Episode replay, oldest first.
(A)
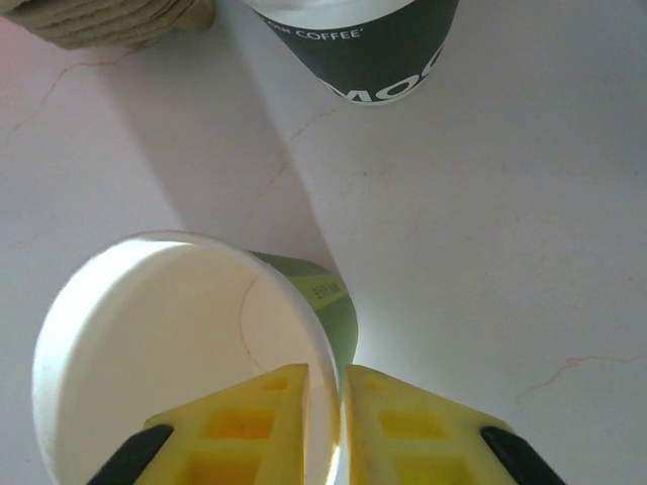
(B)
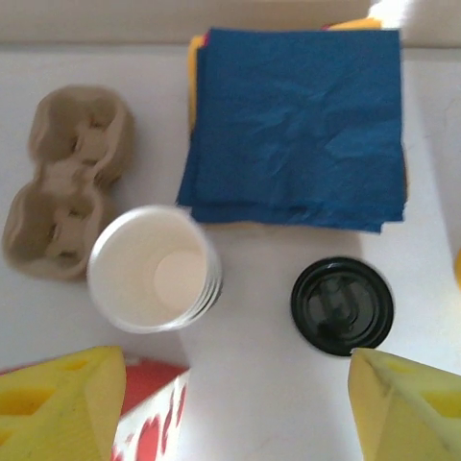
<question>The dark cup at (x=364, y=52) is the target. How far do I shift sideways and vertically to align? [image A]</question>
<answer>1.2 centimetres right, 7.0 centimetres up.</answer>
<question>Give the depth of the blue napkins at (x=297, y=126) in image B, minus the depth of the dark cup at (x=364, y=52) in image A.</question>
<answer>25.2 centimetres.</answer>
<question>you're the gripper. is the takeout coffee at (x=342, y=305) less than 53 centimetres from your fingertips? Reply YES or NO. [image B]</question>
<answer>YES.</answer>
